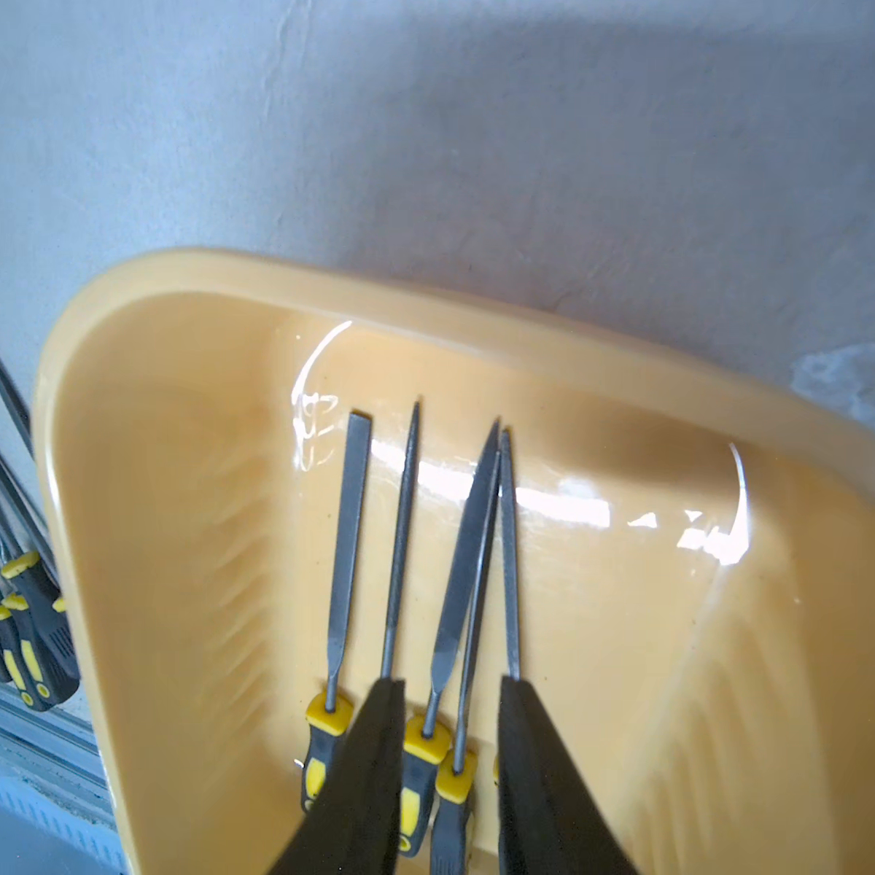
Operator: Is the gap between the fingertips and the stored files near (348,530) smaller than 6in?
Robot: Yes.
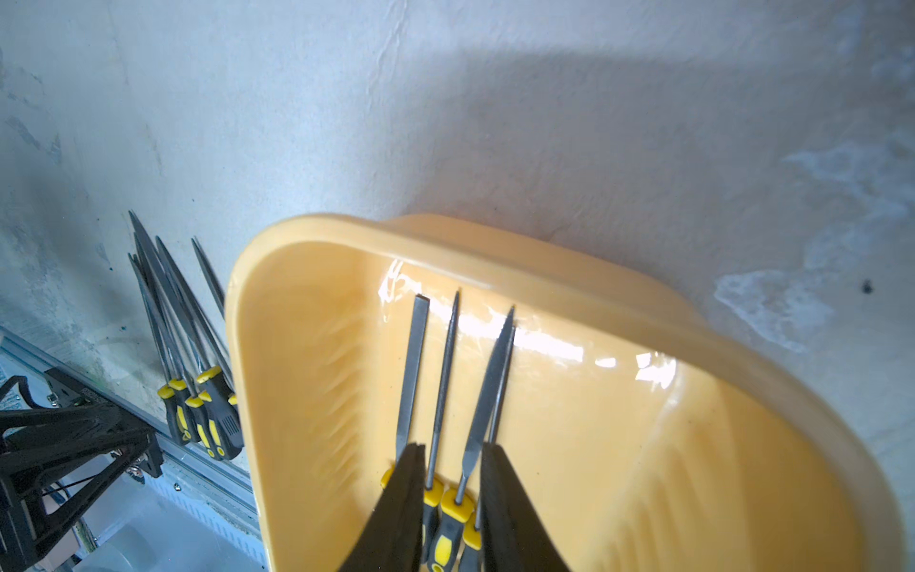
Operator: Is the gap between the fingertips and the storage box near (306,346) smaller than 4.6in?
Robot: Yes.
